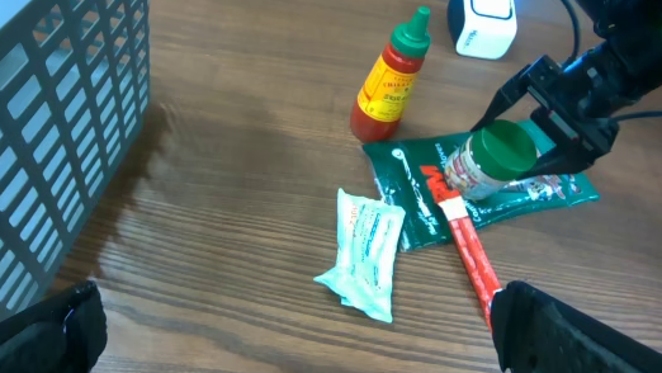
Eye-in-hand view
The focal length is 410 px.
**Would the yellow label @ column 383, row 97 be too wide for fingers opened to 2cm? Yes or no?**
Yes.

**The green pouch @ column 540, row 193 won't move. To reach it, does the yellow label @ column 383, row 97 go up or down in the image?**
Down.

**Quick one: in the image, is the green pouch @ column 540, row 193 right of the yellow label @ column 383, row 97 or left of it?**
Right.

